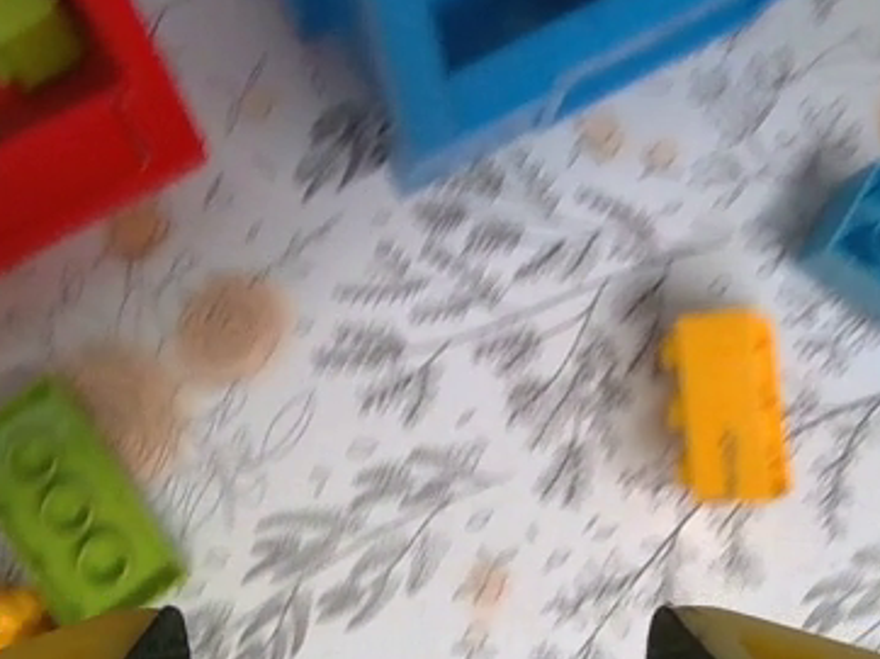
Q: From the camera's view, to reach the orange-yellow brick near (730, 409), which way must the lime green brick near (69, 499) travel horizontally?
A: right
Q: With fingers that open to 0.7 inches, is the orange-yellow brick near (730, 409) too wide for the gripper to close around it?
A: Yes
